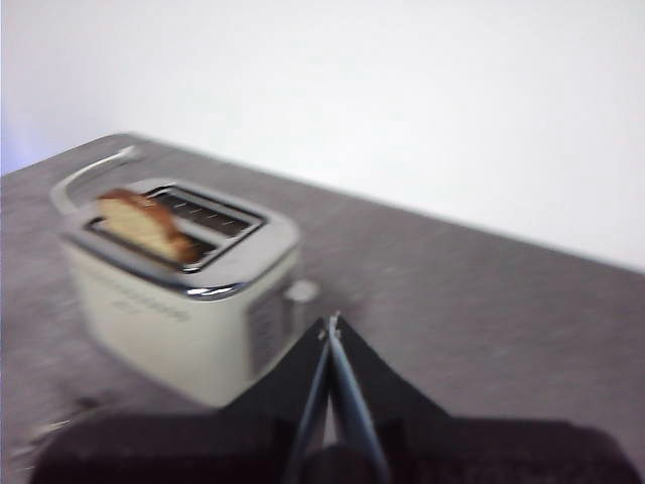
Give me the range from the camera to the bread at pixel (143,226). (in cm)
approx. 43.7 centimeters
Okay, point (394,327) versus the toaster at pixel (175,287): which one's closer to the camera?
the toaster at pixel (175,287)
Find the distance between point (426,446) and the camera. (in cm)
approx. 5.4 centimeters
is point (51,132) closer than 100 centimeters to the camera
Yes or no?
no
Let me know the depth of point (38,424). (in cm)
approx. 48.9 centimeters
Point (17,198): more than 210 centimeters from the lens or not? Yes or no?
no
